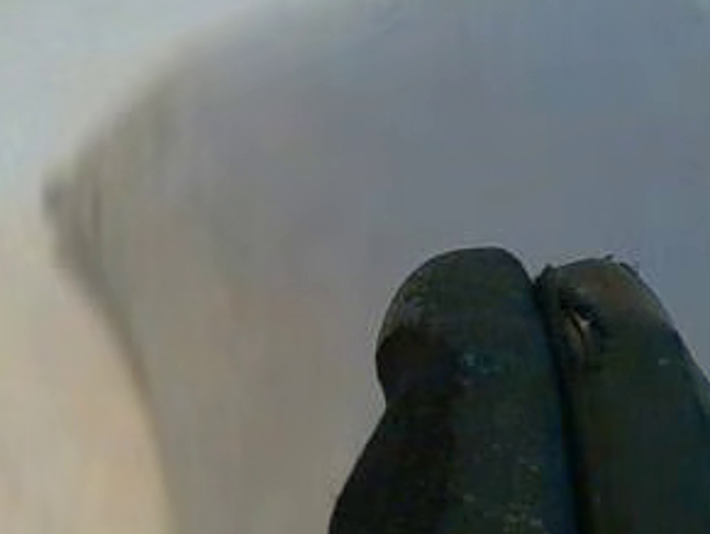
the camera and the surface at column 447, row 293 less than 8 in apart? Answer yes or no.
Yes
the camera and the surface at column 147, row 523 less than 30 in apart? Answer yes or no.
Yes
the camera and the surface at column 628, row 379 less than 6 in apart? Answer yes or no.
Yes
the camera and the surface at column 96, row 291 less than 20 in apart? Answer yes or no.
Yes
the camera and the surface at column 23, row 208 less than 10 in apart? Answer yes or no.
No
the camera and the surface at column 572, row 376 less than 1.2 in apart? Answer yes or no.
No
Give the depth of the surface at column 64, row 20 relative to the camera. No need to be exact.
20 in
